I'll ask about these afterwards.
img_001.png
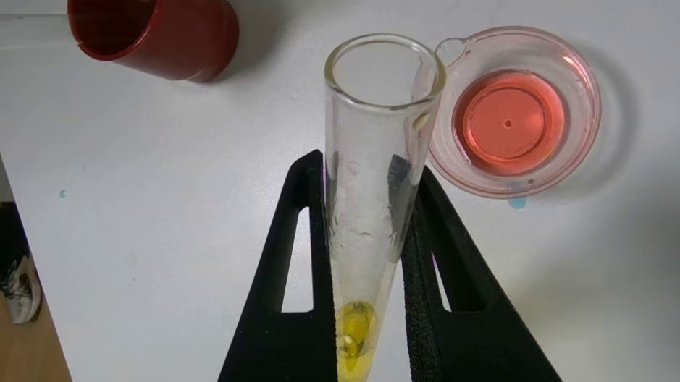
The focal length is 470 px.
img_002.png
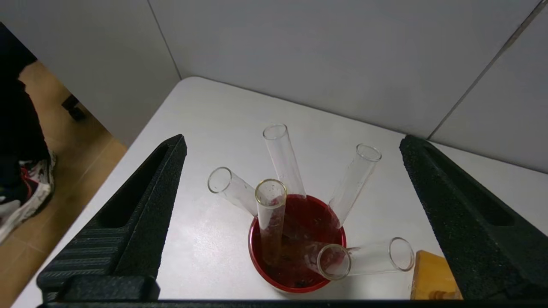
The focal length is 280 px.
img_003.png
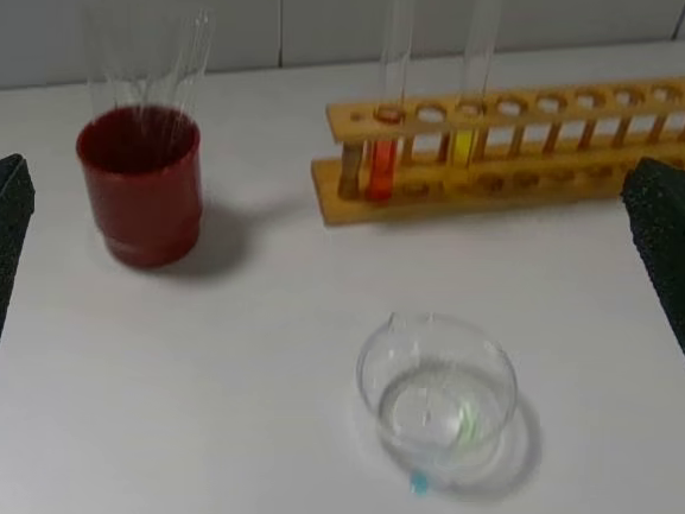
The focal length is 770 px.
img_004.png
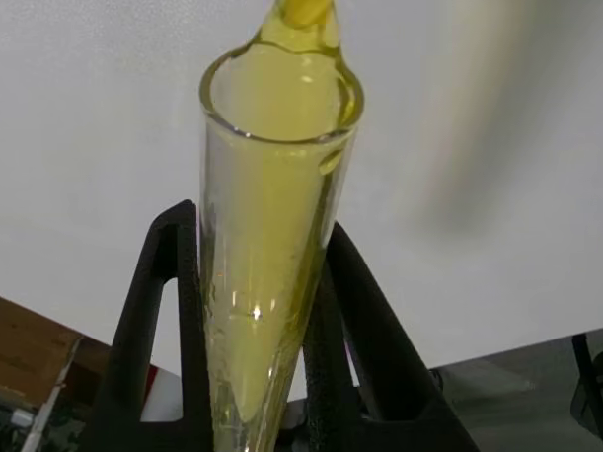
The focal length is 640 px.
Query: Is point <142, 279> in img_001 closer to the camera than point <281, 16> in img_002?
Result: no
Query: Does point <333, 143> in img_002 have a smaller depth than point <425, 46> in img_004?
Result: no
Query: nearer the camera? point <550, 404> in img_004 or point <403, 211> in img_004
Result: point <403, 211> in img_004
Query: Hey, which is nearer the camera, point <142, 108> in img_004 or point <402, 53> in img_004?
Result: point <402, 53> in img_004
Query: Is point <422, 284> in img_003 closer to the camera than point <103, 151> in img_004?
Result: no
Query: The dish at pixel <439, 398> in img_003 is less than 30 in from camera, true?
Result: yes
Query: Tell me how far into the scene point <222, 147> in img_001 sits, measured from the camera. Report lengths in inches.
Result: approximately 14 in
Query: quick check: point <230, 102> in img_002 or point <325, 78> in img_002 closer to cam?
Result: point <325, 78> in img_002
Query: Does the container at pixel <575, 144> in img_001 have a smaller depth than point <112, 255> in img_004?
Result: yes
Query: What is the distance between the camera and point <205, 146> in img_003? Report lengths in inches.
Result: approximately 24 in
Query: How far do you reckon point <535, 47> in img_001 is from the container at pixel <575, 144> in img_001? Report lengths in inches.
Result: approximately 2 in
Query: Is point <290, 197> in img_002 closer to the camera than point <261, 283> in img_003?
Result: yes
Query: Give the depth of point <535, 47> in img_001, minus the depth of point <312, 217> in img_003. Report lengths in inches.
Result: -12 in
